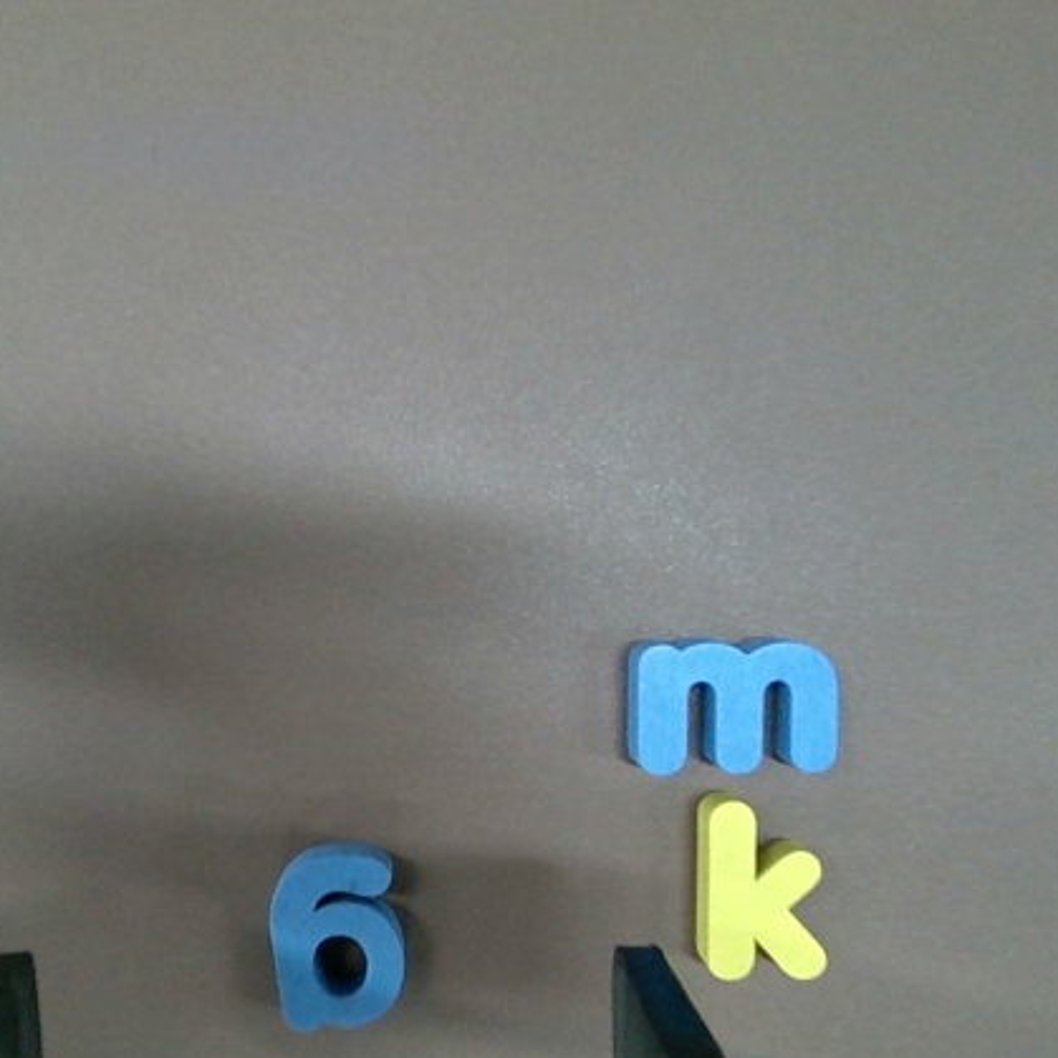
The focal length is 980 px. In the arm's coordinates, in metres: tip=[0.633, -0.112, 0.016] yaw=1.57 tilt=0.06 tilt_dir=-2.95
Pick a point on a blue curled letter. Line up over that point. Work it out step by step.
Blue curled letter: at (326, 907)
Going straight down, the gripper lands at: (331, 936)
Error right in the picture ~ -0.001 m
Error up in the picture ~ 0.006 m
Picture right, in the arm's axes = (cos(yaw), sin(yaw)) = (cos(1.57), sin(1.57)) = (0.001, 1.000)
Picture up, in the arm's axes = (-sin(yaw), cos(yaw)) = (-1.000, 0.001)
Move = error right * picture right + error up * picture up = -0.001 * (0.001, 1.000) + 0.006 * (-1.000, 0.001) = (-0.006, -0.001) m
New position = tip + move = (0.633, -0.112) + (-0.006, -0.001) = (0.627, -0.113) m
Distance to move = sqrt((-0.006)**2 + (-0.001)**2) = 0.006 m
Lined up to begin with (within 0.02 m)? 0.006 < 0.02, so yes
